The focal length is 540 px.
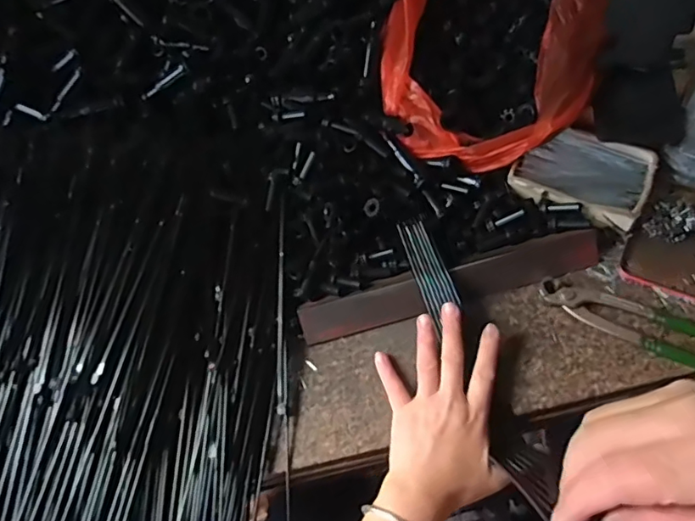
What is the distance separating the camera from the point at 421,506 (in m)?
0.386

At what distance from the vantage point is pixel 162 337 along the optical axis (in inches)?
18.79

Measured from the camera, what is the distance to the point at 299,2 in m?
0.627

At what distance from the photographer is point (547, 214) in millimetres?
511

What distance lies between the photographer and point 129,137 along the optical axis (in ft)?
1.764

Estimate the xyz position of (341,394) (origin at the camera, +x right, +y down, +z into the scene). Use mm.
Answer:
(-4, 120, 486)

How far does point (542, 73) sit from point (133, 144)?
1.297ft

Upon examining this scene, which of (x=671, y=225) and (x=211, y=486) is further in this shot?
(x=671, y=225)

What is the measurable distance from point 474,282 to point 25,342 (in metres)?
0.387

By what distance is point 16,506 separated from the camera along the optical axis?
0.424 meters

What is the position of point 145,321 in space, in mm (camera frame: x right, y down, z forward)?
(-172, 52, 478)

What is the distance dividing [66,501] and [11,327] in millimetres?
153

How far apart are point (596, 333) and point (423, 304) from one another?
0.515 feet

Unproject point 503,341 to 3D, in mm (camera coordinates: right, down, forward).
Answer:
(141, 73, 477)

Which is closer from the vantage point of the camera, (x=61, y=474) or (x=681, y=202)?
(x=61, y=474)

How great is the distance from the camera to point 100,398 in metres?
0.449

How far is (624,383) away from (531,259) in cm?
13.5

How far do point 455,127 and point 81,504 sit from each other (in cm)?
45.5

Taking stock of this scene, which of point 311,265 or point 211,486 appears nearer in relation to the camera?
point 211,486

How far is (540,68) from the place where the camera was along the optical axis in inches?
19.90

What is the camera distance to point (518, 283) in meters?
0.499
